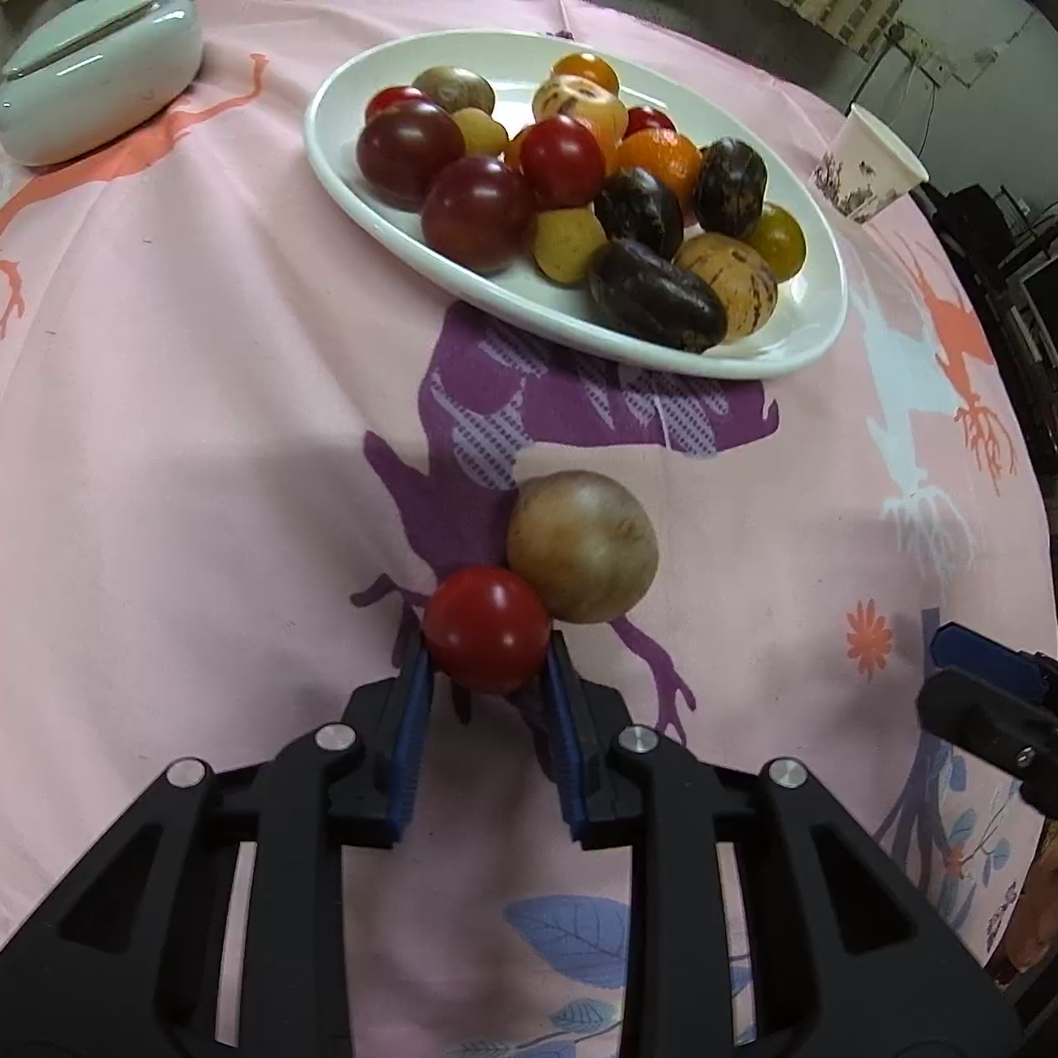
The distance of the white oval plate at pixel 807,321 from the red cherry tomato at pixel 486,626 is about 0.19 meters.
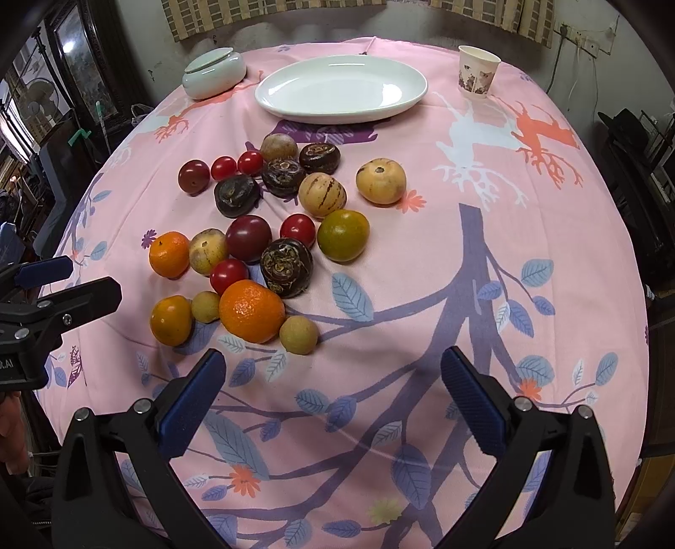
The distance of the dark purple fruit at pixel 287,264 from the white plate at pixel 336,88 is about 0.33 meters.
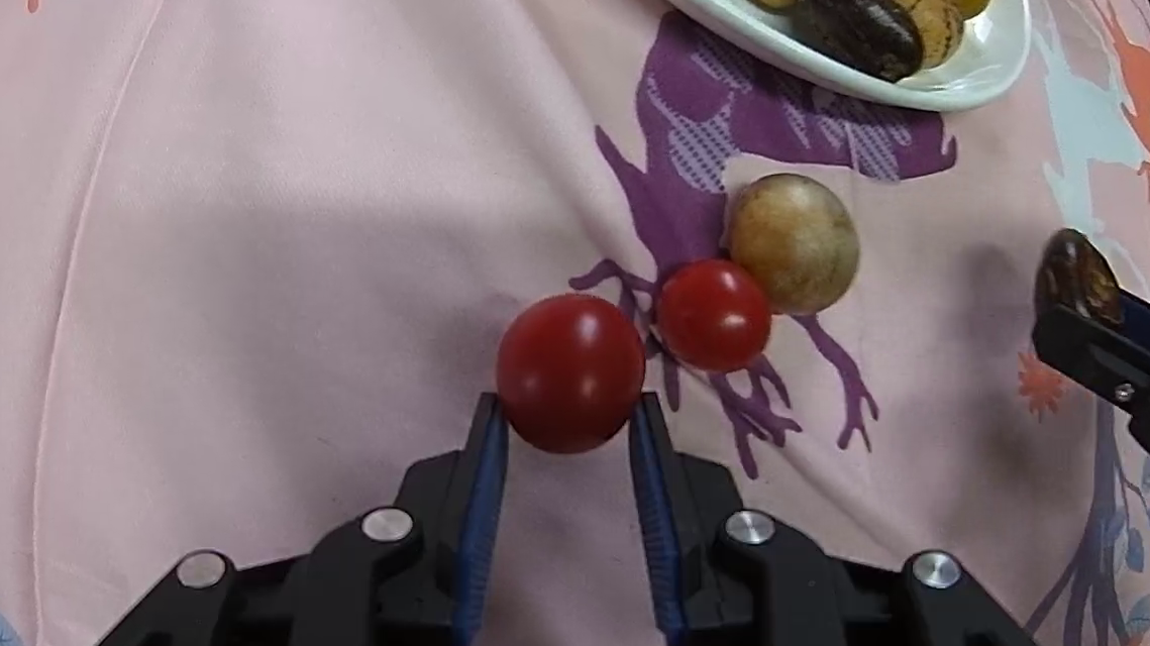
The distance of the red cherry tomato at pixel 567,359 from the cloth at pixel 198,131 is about 0.13 meters.
